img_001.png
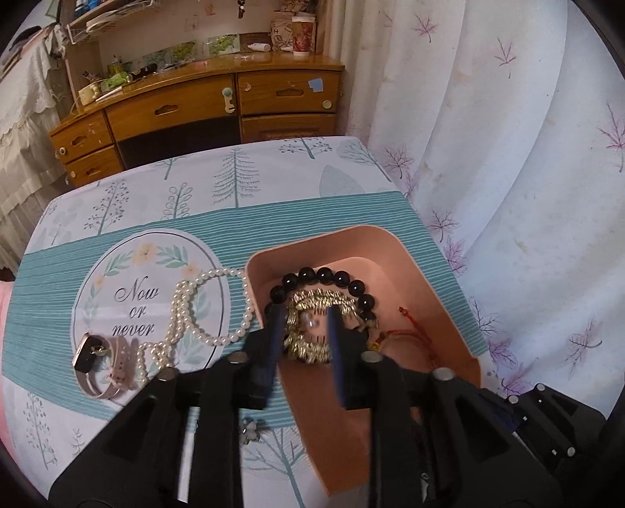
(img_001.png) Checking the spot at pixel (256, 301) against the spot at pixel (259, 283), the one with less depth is the spot at pixel (256, 301).
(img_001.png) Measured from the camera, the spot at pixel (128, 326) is 0.177 meters away.
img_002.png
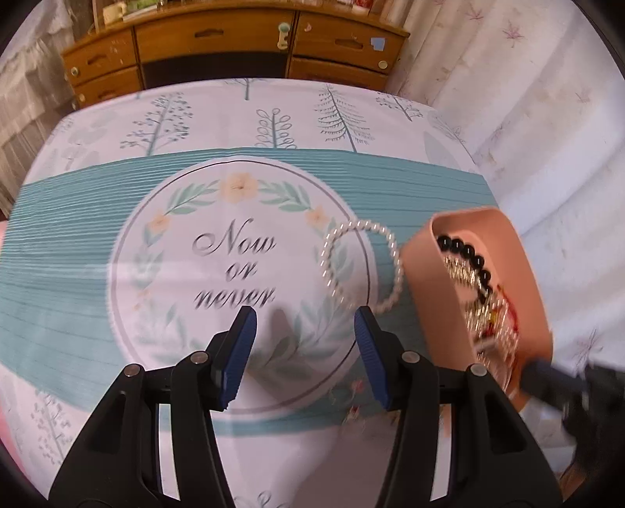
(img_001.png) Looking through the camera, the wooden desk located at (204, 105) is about 0.647 meters away.
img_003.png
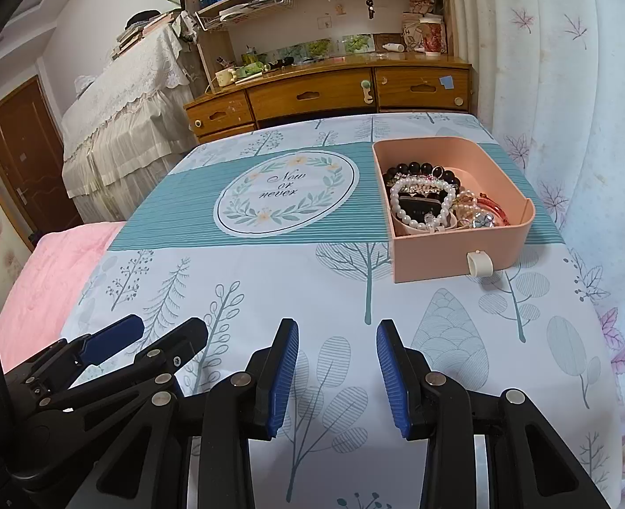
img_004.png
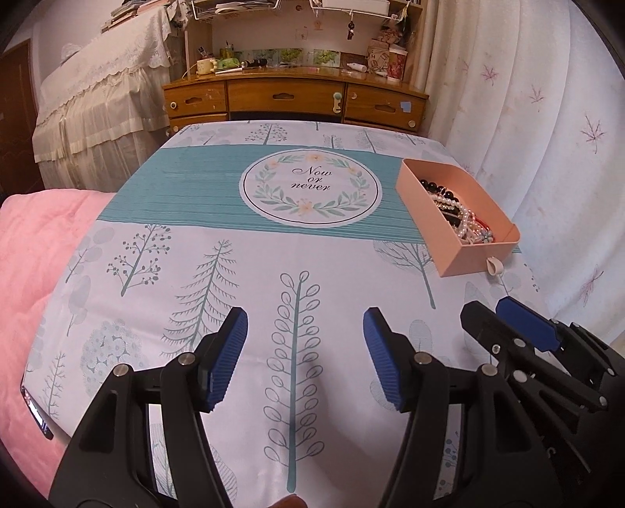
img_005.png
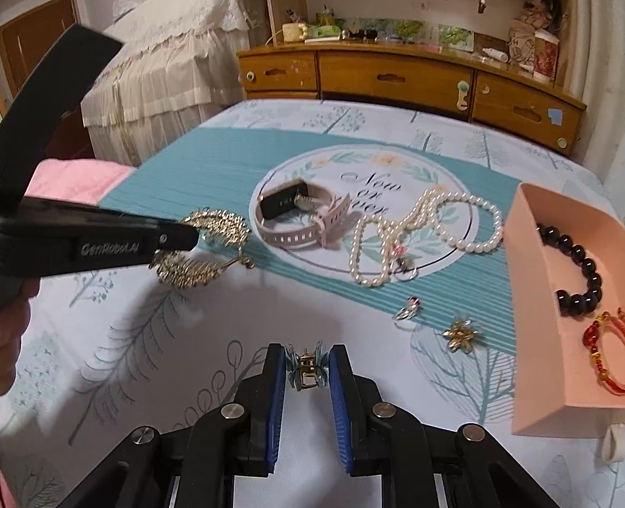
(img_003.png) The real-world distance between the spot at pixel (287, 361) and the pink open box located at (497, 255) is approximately 0.186 meters.
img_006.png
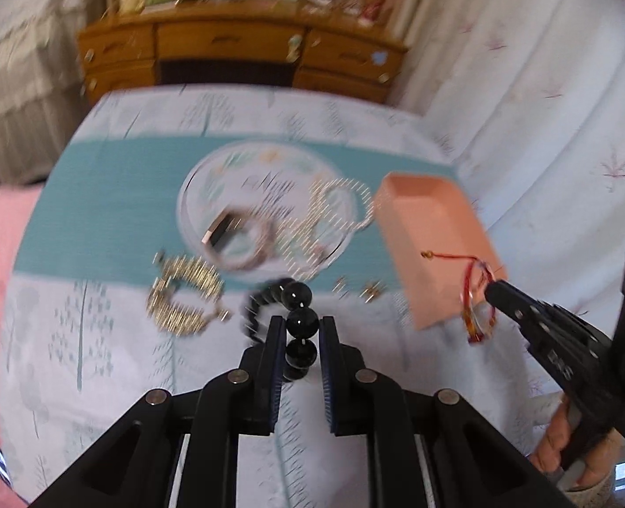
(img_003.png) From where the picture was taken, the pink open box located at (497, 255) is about 0.184 meters away.
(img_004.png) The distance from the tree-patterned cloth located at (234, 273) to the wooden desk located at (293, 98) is 0.904 meters.
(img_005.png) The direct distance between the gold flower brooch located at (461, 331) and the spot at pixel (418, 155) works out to 0.225 meters.
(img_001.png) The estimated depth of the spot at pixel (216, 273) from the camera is 0.218 meters.
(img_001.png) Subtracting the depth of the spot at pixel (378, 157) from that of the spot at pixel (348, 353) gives -0.496 meters.
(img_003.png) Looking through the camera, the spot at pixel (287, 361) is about 0.098 meters away.
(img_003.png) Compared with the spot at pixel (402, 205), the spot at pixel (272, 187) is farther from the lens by 0.131 meters.
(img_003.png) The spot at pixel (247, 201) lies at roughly 0.361 meters from the camera.
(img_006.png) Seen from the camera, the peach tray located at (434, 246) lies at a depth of 0.330 meters.
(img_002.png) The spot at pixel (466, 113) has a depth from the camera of 0.412 meters.
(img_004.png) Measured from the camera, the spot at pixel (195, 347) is 0.172 meters away.
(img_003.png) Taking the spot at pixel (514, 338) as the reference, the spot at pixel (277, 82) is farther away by 0.744 meters.
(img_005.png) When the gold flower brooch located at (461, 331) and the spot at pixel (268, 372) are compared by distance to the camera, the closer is the spot at pixel (268, 372).
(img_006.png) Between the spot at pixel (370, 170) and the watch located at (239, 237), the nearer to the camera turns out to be the watch located at (239, 237).
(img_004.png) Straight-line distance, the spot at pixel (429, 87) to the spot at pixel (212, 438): 1.216 meters.
